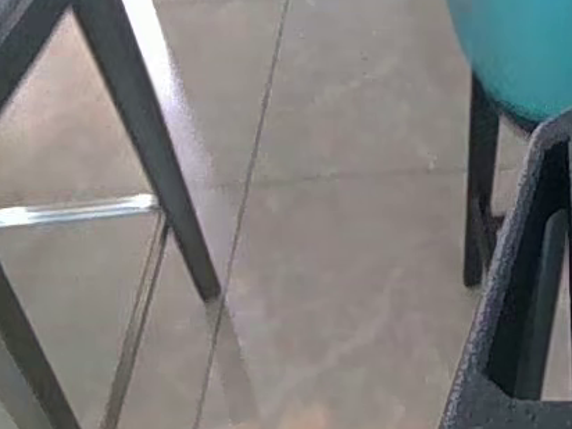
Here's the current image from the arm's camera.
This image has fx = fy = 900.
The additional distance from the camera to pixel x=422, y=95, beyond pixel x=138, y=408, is 0.39 m.
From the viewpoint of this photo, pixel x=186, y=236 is 1.24 m away.
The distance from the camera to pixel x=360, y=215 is 1.41 m.
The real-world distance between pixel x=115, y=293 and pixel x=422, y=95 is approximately 0.62 m.
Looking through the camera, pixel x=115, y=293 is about 1.38 m away.
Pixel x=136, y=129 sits 1.12 m from the camera.
